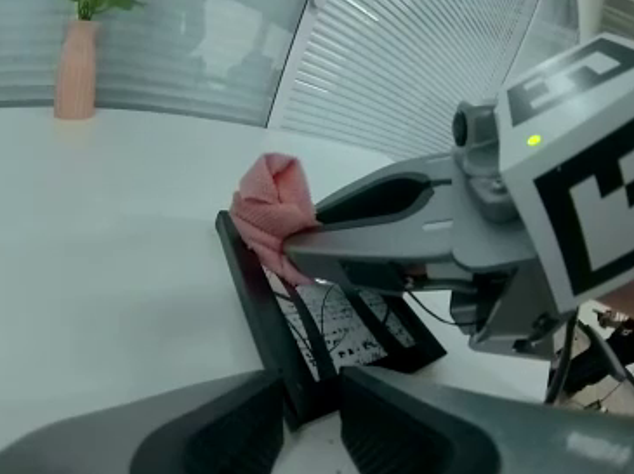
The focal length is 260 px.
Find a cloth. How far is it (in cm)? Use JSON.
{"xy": [271, 202], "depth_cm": 15.0}
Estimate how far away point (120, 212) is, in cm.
17.1
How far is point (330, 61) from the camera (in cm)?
51.4
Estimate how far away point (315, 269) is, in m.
0.15
